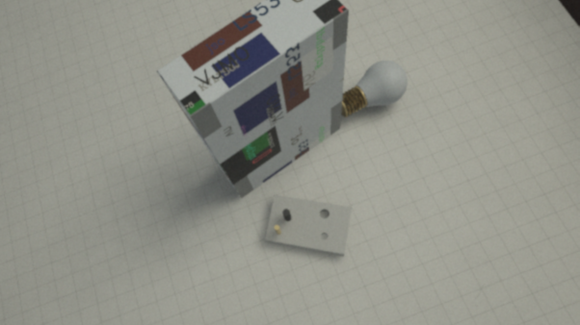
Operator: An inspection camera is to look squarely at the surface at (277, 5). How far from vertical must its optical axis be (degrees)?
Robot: 0 degrees
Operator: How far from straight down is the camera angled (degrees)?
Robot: 22 degrees
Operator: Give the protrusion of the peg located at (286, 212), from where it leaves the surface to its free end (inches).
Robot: 0.9 in
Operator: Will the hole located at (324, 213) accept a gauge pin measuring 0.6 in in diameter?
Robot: No
